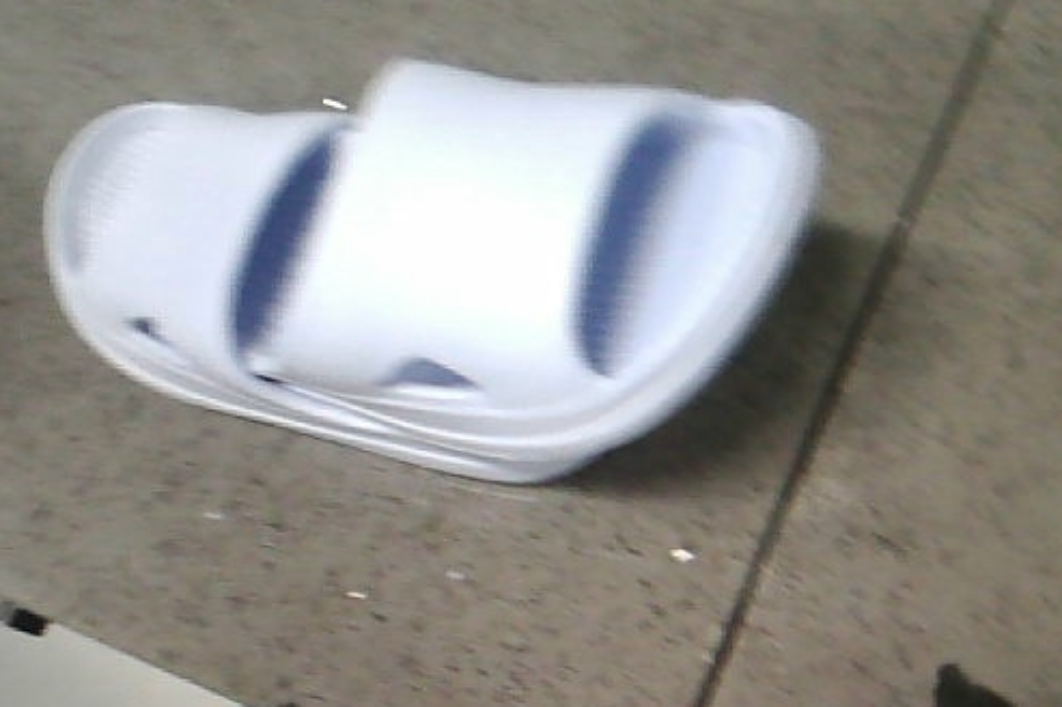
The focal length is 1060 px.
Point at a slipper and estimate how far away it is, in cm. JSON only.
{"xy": [477, 276], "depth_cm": 26.4}
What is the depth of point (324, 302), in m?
0.283
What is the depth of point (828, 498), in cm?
31.1
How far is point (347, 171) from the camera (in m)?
0.279
